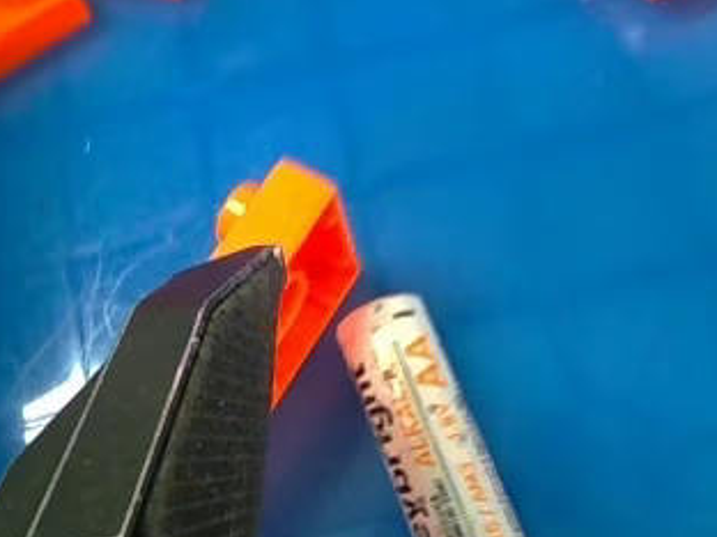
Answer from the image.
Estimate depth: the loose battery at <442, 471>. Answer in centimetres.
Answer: 12.5 centimetres.
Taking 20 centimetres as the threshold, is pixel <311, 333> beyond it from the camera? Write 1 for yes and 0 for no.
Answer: 0
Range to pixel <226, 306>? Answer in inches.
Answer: 3.3 inches.
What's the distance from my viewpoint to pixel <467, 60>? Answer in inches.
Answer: 6.4 inches.
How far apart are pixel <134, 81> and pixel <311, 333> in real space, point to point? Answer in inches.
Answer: 2.4 inches.
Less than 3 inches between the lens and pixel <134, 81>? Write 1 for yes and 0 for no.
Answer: 0
